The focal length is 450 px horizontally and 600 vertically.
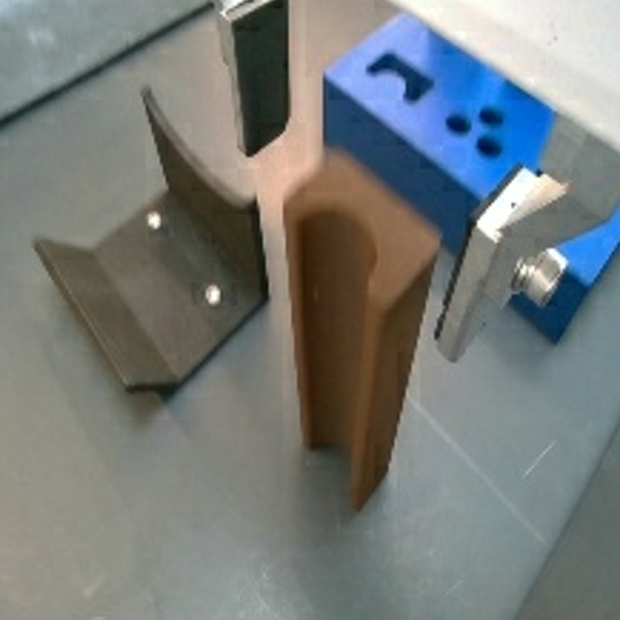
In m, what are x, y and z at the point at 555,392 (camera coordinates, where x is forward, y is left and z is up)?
(0.283, -0.158, -0.040)

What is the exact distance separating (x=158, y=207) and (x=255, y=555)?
0.215 meters

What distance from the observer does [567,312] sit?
0.280 metres

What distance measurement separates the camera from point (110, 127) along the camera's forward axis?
0.416 m

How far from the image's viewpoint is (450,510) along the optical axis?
253 mm

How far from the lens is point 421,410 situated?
281 mm

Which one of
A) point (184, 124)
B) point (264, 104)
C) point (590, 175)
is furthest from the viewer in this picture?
point (184, 124)

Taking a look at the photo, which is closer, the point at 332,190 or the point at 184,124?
the point at 332,190

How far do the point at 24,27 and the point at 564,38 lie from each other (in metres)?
0.499

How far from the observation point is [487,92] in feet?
1.123

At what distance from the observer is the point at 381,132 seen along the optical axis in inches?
13.24

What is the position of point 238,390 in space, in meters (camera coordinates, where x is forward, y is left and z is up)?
(0.291, 0.046, -0.039)

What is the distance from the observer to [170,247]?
0.338 meters

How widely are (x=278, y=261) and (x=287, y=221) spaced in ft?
0.608

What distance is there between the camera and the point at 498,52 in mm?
74

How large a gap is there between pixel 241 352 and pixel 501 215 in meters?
0.227

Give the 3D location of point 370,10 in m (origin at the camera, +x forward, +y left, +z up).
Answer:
(0.496, -0.067, 0.252)

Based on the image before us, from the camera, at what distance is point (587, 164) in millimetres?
83

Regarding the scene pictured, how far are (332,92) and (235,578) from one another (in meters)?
0.273

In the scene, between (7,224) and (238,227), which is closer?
(238,227)

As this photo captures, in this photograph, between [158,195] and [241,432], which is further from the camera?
[158,195]

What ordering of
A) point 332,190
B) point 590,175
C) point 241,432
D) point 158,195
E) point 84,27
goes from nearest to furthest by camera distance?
point 590,175 < point 332,190 < point 241,432 < point 158,195 < point 84,27

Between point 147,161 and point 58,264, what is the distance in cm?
12.3
